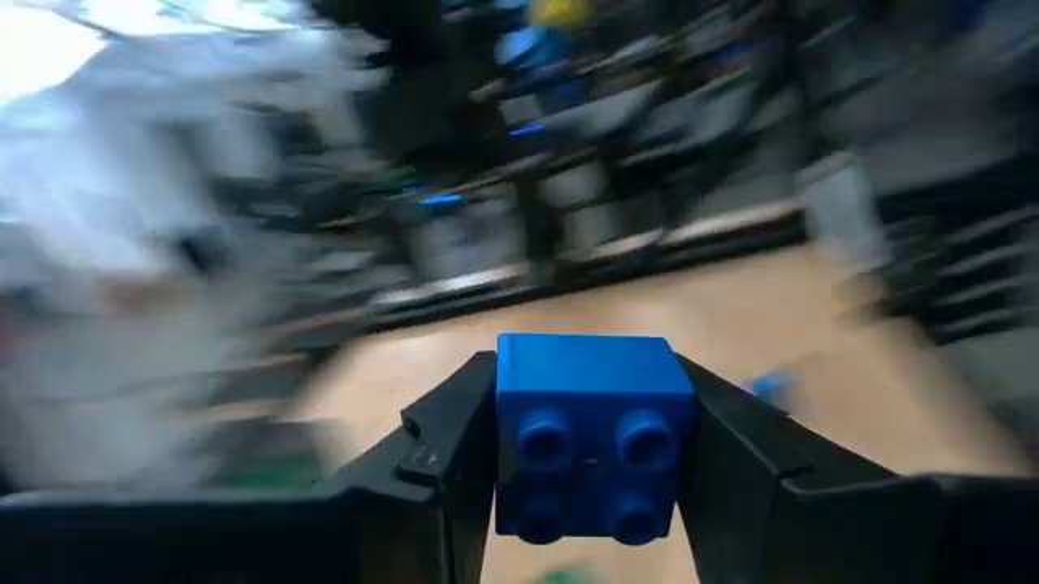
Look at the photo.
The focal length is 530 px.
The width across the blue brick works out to 0.030 m.
